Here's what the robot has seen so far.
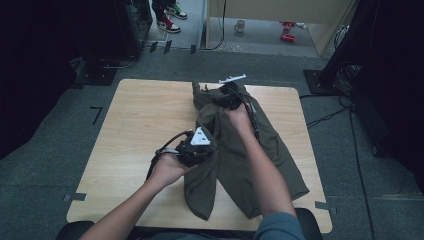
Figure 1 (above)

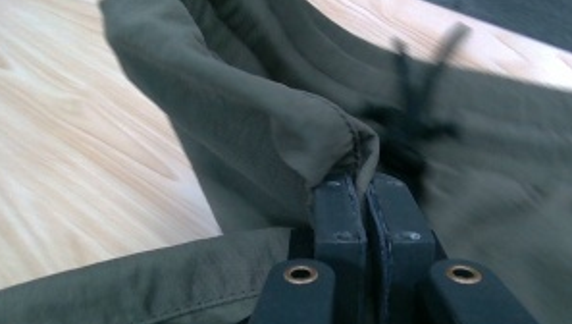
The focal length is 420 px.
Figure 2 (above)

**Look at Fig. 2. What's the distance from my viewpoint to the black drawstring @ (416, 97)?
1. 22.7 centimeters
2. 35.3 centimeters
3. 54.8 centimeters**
1. 22.7 centimeters

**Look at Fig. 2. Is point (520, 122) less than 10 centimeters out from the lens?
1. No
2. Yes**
1. No

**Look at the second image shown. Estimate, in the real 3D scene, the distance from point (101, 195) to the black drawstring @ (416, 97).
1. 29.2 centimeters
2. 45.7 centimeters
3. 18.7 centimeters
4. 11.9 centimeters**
3. 18.7 centimeters

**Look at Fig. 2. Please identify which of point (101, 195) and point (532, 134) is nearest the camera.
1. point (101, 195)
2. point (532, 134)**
2. point (532, 134)

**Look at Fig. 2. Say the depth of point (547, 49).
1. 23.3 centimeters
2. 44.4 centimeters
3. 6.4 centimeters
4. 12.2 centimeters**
1. 23.3 centimeters

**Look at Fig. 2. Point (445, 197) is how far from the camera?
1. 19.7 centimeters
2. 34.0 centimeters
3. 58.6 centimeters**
1. 19.7 centimeters

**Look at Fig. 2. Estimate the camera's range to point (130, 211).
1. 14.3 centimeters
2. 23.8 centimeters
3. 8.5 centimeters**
2. 23.8 centimeters

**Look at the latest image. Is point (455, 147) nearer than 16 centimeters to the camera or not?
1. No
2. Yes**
1. No

